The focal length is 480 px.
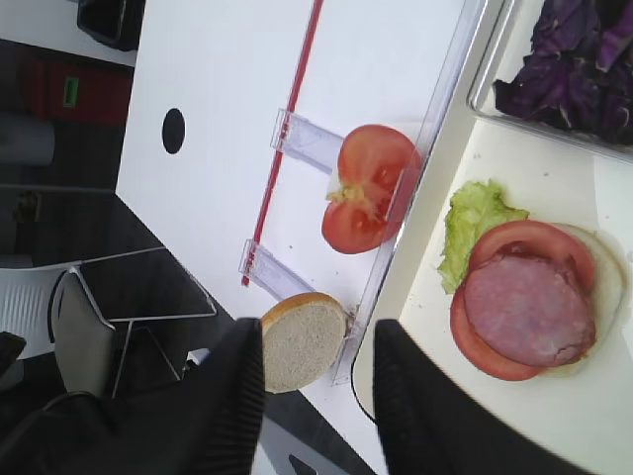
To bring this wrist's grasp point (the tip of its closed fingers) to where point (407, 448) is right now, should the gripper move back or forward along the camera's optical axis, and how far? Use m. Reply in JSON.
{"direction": "back", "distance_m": 0.052}

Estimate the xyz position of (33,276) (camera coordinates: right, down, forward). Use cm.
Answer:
(-100.7, 19.0, 171.4)

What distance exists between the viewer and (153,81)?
2.156 feet

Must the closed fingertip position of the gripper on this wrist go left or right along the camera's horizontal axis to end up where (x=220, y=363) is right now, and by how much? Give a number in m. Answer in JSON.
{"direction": "left", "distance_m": 0.018}

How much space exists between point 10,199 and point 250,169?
3.219 m

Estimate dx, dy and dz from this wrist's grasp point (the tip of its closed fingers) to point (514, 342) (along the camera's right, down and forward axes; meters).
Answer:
(0.107, 0.033, 0.146)

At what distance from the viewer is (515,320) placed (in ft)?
0.861

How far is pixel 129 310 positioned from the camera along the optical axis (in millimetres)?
1689

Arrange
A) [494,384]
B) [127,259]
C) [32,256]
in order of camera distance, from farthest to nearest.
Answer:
[32,256] → [127,259] → [494,384]

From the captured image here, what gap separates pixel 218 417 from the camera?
7.4 centimetres

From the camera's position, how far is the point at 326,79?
0.421 metres

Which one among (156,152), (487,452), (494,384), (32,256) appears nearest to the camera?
(487,452)

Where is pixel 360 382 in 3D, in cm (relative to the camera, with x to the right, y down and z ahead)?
(0.7, 2.8, 8.6)

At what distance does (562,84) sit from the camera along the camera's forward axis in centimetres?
26.1

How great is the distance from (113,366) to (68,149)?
5.704 feet

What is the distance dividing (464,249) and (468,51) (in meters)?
0.125

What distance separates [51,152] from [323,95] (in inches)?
113.67

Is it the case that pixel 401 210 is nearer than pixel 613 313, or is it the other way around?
pixel 613 313

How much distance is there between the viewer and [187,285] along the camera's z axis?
5.568 feet

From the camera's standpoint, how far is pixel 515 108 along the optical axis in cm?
27.2

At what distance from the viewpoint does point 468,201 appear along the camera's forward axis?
1.026 ft

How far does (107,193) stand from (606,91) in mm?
2533

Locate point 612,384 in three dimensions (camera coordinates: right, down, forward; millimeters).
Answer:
(159, 88, 264)

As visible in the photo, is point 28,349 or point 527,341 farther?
point 28,349

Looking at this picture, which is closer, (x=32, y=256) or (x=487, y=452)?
(x=487, y=452)

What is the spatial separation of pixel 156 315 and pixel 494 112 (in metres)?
1.696

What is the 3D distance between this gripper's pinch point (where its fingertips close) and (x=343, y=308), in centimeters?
29.3
